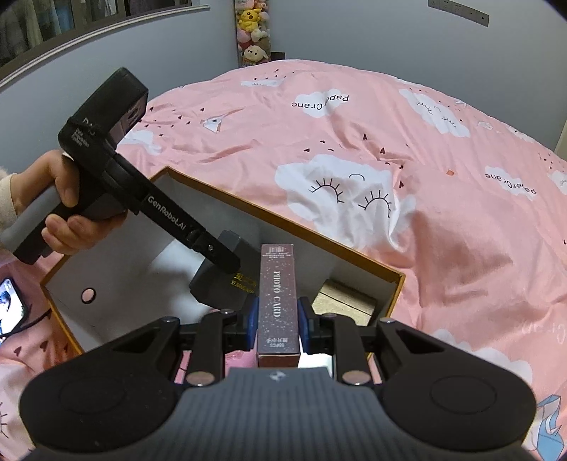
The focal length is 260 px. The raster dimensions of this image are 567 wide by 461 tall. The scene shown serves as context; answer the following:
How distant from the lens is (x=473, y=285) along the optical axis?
0.783 ft

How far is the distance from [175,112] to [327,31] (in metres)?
1.548

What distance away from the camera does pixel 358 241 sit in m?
0.357

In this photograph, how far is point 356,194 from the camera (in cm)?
37.0

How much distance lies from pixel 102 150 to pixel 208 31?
198.5cm

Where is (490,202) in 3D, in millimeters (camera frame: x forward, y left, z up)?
(271, -283, 49)

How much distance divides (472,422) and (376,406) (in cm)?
2.3

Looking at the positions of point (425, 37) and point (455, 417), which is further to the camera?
point (425, 37)

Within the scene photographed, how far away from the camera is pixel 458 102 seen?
760 mm

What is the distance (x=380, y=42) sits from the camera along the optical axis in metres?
1.357

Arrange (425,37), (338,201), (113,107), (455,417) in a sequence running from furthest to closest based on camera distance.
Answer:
(425,37), (338,201), (113,107), (455,417)

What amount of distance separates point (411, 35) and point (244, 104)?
1490mm

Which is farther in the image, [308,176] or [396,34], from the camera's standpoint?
[396,34]

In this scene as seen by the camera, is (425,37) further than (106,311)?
Yes

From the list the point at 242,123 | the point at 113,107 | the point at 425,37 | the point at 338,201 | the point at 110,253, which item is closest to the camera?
the point at 113,107

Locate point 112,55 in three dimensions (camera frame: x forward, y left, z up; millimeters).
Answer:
(980, 935, 1019)

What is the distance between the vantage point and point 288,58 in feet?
5.923

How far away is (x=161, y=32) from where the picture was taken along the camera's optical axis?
3.784 ft

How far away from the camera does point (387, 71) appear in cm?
148.5

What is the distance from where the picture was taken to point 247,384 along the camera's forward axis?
0.054 metres

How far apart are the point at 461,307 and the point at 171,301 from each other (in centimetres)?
35.1

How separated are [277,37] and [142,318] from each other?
87.06 inches

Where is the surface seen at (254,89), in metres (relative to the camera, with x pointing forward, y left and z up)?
(0.733, 0.080, 0.465)
